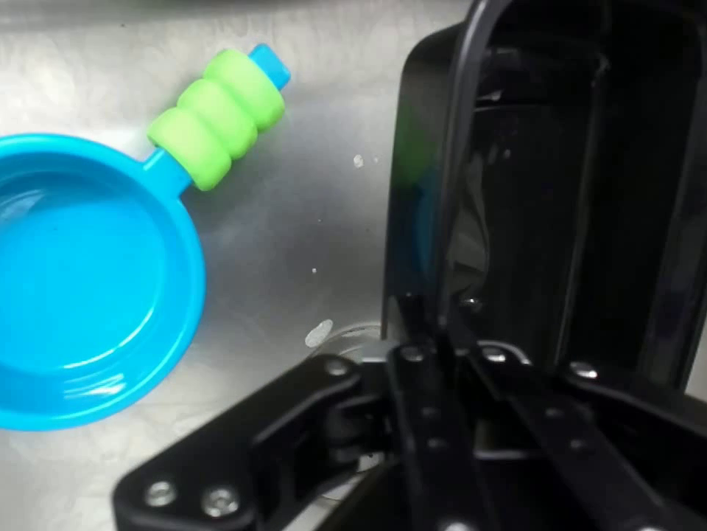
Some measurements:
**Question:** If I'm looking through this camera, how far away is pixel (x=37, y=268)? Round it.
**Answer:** 0.23 meters

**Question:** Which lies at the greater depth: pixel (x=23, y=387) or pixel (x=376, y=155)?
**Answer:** pixel (x=376, y=155)

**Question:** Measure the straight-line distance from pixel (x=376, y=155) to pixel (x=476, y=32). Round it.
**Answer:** 0.17 meters

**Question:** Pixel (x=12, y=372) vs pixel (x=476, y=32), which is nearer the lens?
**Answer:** pixel (x=476, y=32)

